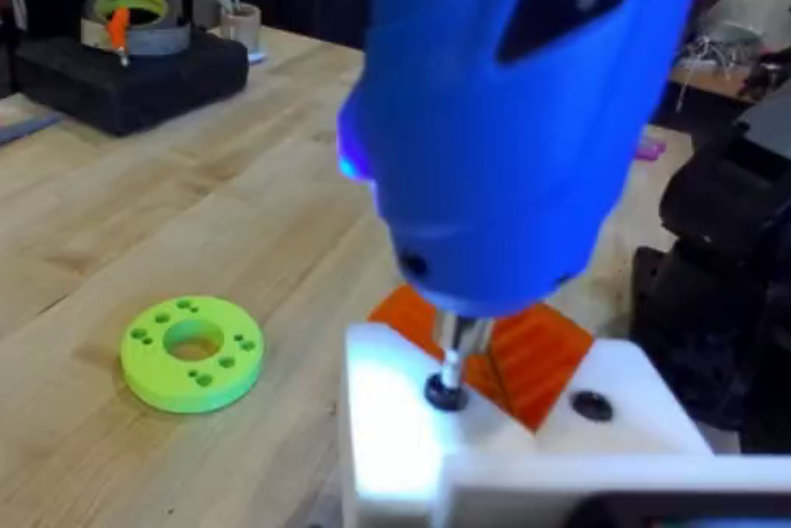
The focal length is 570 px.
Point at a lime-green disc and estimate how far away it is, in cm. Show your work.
Pixel: (190, 346)
Edge pixels: (120, 354), (262, 354)
Span in pixels = 262 - 120 = 142 px
Real span ≈ 8.6 cm
Depth = focal length · real span / span in pixels = 570 · 8.6 / 142 = 34.5 cm
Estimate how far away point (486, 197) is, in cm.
7.9
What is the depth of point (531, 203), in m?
0.079
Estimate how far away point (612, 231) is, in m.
0.574
